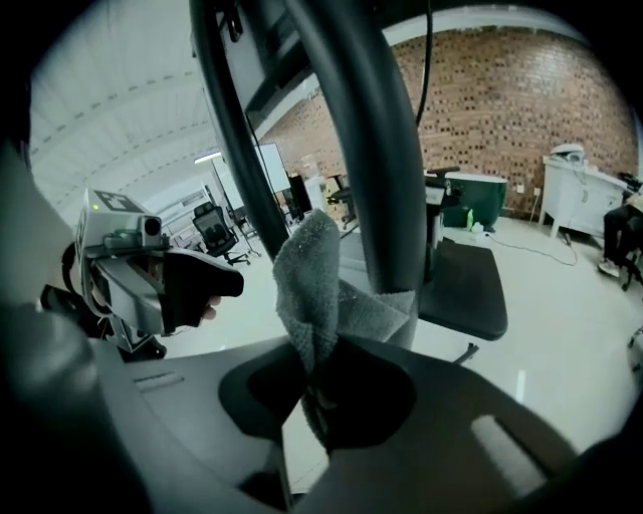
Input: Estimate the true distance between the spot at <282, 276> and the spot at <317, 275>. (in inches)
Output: approximately 0.9 in
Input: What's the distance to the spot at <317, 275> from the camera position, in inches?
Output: approximately 3.8 in
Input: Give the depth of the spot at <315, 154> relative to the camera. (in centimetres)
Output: approximately 280.4 cm
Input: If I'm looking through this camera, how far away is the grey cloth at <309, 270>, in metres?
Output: approximately 0.097 m
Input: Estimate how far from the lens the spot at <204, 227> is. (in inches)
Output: approximately 79.5 in
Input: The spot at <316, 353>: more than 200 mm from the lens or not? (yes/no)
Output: no
